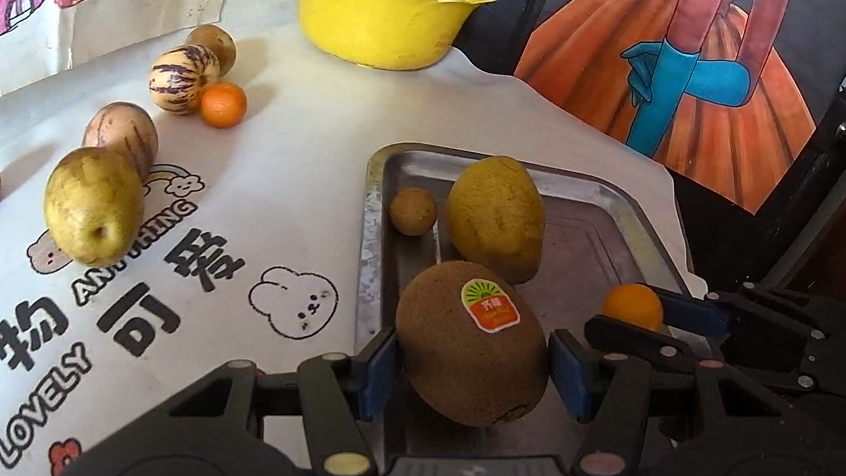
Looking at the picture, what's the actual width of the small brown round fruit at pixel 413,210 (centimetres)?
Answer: ~2.6 centimetres
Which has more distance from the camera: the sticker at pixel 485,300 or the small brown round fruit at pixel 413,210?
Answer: the small brown round fruit
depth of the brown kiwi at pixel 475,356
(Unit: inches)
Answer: ~5.0 inches
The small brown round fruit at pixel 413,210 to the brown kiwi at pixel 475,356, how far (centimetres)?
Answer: ~12.1 centimetres
